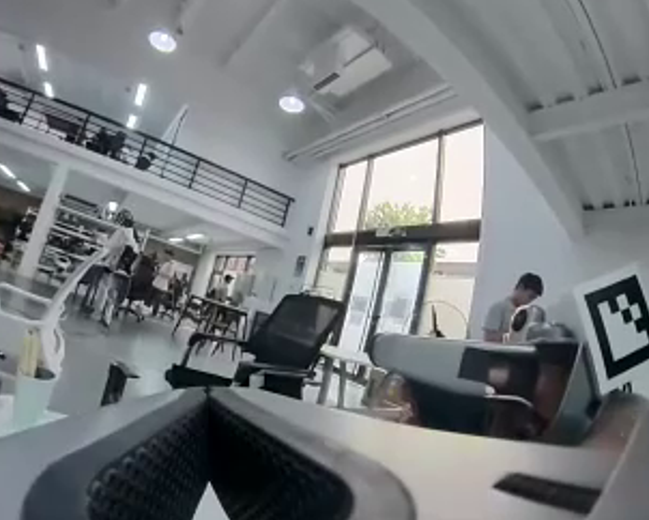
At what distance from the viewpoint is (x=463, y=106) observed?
4.654 metres

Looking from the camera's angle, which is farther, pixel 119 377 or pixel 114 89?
pixel 114 89

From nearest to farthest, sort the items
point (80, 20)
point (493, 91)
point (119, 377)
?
point (119, 377)
point (493, 91)
point (80, 20)

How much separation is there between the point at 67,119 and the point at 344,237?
18.910ft

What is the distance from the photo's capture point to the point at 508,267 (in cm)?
380.4

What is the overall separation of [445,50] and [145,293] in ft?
17.292

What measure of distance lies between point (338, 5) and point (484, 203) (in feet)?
11.899

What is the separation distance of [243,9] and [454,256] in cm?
517.0

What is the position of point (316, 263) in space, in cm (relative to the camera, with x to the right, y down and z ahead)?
(-13.5, 6.5, 640.2)

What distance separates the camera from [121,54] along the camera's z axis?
15.861ft

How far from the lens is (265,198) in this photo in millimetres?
6788

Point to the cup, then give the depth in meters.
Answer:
(35, 387), 0.410 meters

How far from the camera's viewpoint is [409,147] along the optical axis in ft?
18.850

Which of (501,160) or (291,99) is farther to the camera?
(291,99)

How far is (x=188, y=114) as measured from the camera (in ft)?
19.709

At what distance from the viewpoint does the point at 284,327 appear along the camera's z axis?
160.9cm

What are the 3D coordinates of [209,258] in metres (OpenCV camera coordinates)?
(-2.310, 0.001, 6.347)

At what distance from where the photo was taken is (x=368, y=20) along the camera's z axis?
180.01 inches
